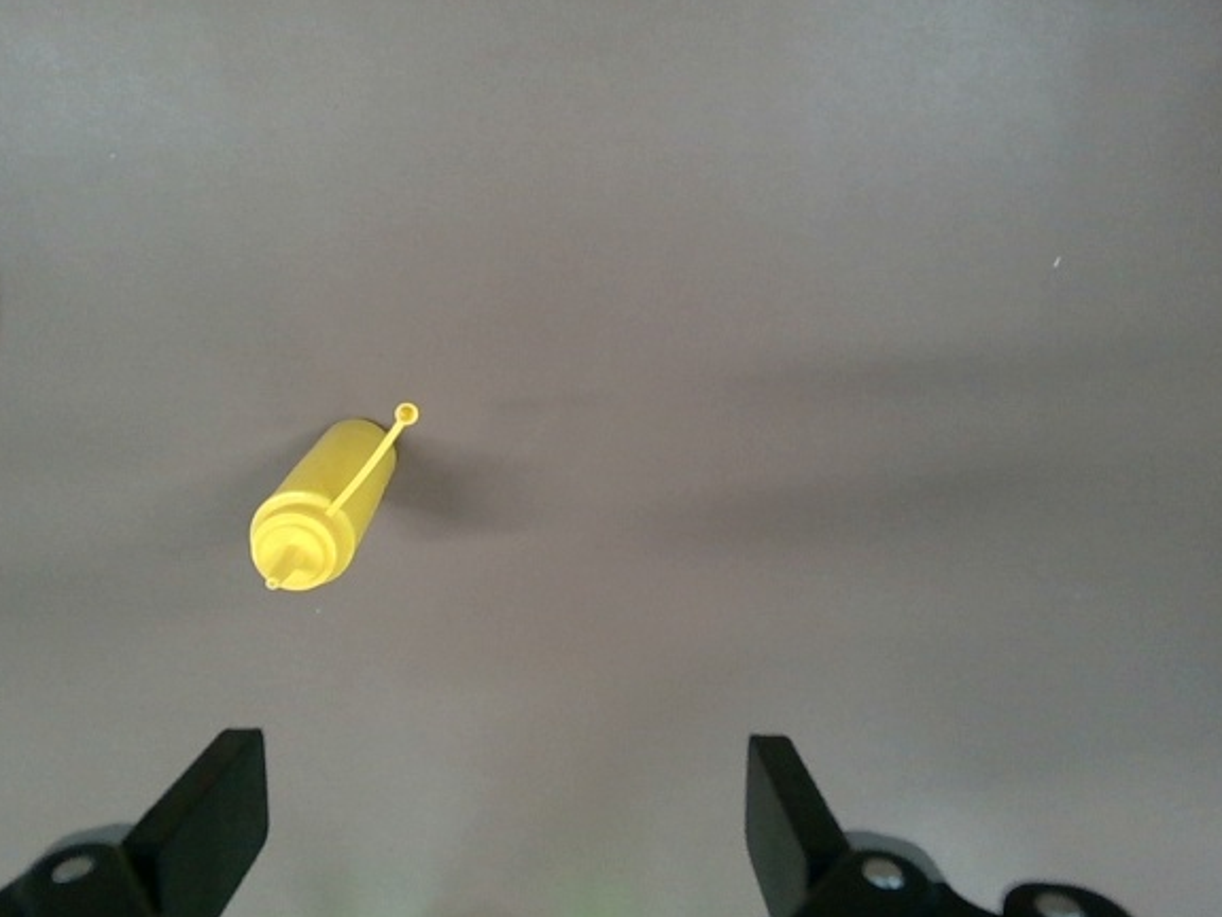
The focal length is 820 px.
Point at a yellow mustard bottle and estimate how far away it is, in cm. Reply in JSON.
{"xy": [323, 508], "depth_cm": 37.1}
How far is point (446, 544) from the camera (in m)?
0.528
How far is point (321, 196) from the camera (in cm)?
46.1
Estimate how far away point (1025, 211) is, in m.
0.490
